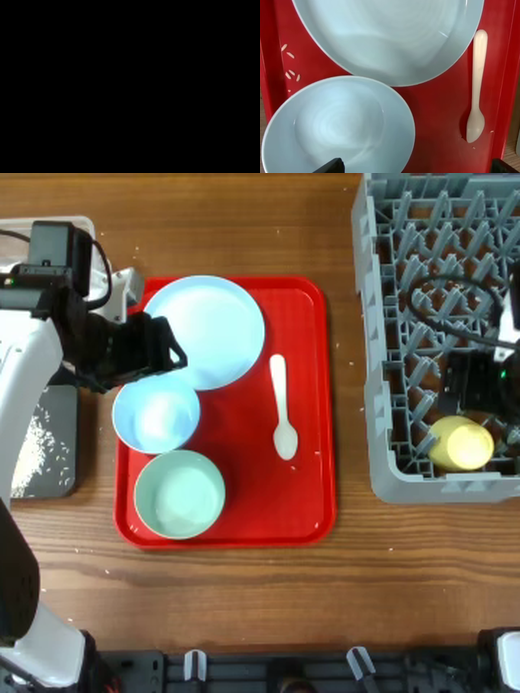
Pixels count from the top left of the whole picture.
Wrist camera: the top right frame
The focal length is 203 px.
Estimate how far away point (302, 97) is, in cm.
15.1
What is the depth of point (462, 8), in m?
0.223
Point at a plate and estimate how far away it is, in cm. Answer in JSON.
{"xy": [388, 28], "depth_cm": 20.0}
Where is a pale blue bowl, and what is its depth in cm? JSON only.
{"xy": [338, 137], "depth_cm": 20.5}
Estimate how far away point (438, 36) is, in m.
0.224
